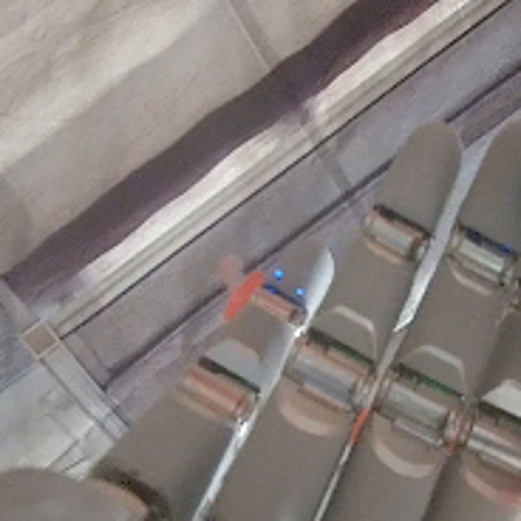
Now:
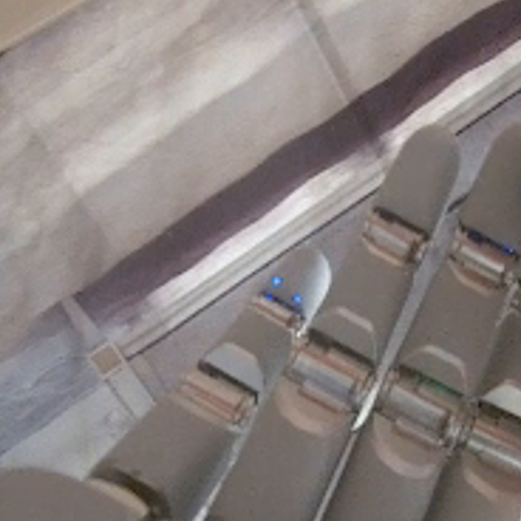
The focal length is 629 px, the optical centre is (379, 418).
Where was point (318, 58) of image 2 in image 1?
[236, 25]
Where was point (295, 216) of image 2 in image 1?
[223, 186]
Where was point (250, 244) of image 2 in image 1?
[180, 216]
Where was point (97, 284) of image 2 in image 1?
[25, 263]
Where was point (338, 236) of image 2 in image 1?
[270, 206]
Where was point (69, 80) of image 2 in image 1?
out of view
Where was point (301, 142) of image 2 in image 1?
[225, 112]
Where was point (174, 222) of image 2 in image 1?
[100, 196]
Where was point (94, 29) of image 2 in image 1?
[4, 0]
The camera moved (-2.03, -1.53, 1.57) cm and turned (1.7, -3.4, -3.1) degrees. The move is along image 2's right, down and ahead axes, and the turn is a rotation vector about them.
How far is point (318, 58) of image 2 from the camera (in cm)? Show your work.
Match in image 1: (236, 25)
Lens distortion: small, but non-square pixels can throw off triangulation
Depth by eye ≈ 52.9 cm
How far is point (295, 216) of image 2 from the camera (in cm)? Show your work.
Match in image 1: (223, 186)
Lens distortion: small, but non-square pixels can throw off triangulation
Depth by eye ≈ 56.0 cm
